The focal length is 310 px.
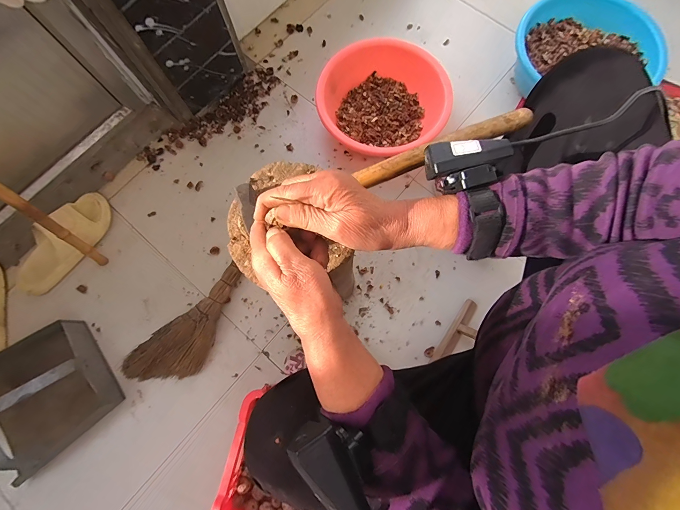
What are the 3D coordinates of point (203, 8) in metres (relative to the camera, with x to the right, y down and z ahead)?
(-0.312, -0.565, 0.703)

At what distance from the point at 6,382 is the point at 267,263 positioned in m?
0.91

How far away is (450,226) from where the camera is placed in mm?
273

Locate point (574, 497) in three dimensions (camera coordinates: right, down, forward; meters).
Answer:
(0.126, 0.131, 0.166)

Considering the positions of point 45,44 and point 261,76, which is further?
point 261,76

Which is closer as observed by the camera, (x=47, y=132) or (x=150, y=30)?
(x=150, y=30)

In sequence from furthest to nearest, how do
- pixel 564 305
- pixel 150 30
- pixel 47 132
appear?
pixel 47 132 → pixel 150 30 → pixel 564 305

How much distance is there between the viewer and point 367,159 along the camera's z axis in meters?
0.85

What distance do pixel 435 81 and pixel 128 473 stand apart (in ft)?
4.00

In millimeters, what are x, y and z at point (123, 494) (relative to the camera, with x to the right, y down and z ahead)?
(-491, 542, 696)

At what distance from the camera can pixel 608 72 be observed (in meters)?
0.39

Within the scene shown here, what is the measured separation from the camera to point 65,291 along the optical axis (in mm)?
791

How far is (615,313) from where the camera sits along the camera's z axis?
192 mm

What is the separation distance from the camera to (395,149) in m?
0.75

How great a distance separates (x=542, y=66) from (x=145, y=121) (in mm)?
1135

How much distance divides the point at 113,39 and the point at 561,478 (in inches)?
37.68

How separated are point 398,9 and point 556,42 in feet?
1.59

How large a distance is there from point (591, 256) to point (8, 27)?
105.8 cm

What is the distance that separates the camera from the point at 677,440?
0.477 ft

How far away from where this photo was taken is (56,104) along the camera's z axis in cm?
75.6

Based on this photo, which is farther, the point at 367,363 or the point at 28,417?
the point at 28,417

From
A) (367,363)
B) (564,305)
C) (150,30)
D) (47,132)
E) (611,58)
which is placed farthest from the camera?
(47,132)

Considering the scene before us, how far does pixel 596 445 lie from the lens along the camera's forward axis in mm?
167
